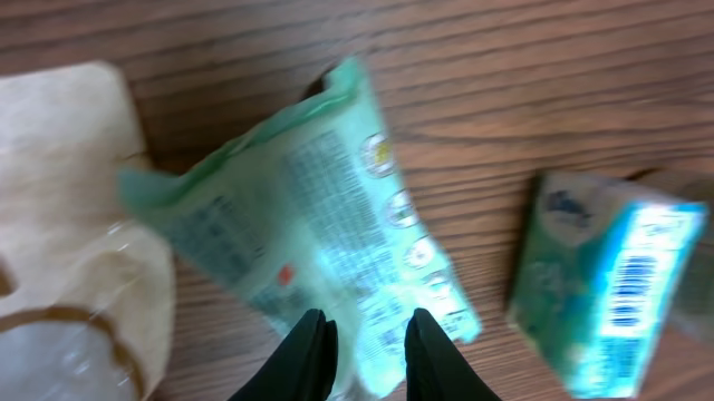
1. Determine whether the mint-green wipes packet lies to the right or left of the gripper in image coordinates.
left
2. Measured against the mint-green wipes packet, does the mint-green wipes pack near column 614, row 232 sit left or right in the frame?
right
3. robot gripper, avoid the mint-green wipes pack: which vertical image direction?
down
